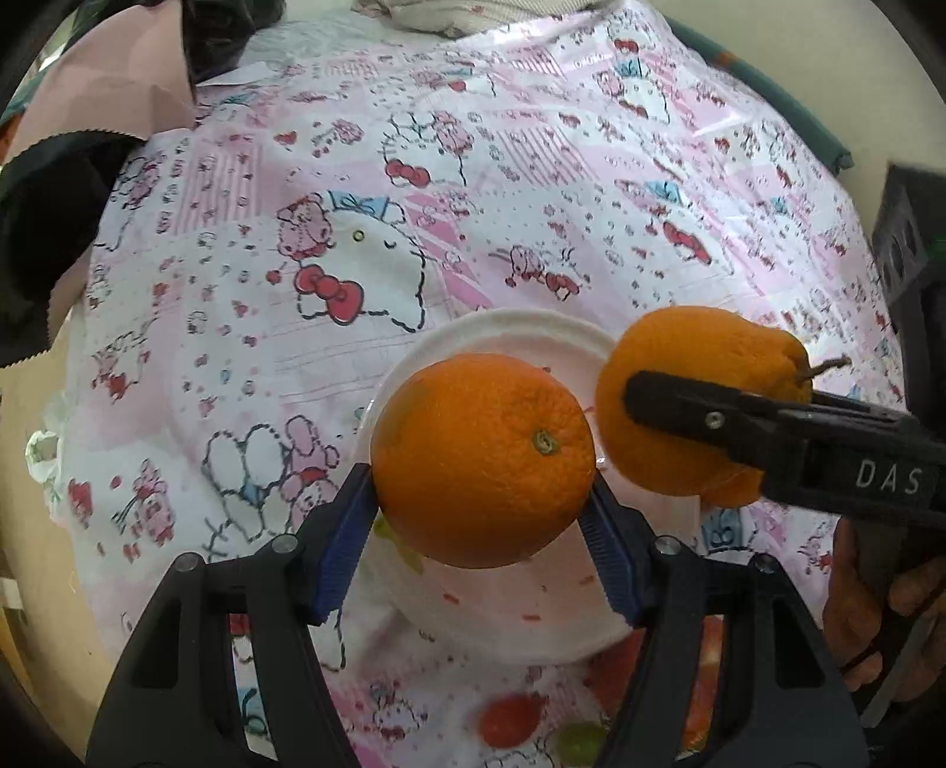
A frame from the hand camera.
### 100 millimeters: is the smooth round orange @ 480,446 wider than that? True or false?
false

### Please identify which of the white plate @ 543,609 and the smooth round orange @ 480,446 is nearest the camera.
smooth round orange

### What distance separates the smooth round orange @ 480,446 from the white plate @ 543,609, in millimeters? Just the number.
140

